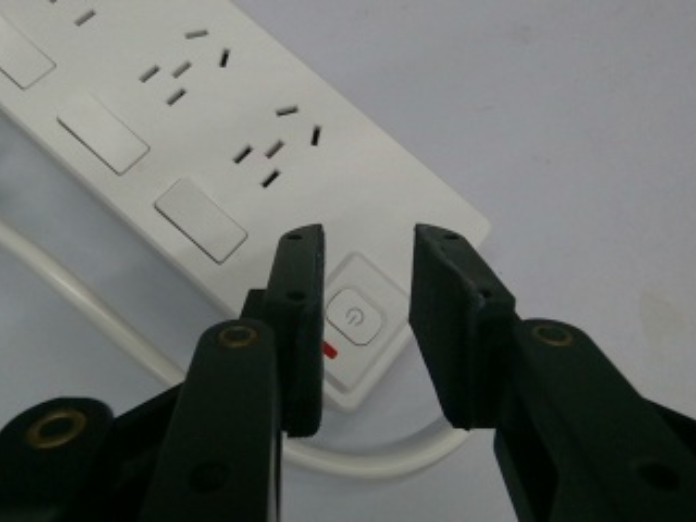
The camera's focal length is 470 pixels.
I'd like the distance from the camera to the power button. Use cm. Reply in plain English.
Measured from the camera, the power button is 15.1 centimeters away.
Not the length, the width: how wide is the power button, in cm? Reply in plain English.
The breadth of the power button is about 1.3 centimeters.
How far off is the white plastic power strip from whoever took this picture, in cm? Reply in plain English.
The range from the camera to the white plastic power strip is 16.3 centimeters.
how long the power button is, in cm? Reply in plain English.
A ruler laid along the power button would read about 1.8 centimeters.
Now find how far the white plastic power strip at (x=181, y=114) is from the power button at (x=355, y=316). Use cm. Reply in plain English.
Taking depth into account, the power button at (x=355, y=316) and the white plastic power strip at (x=181, y=114) are 9.1 centimeters apart.
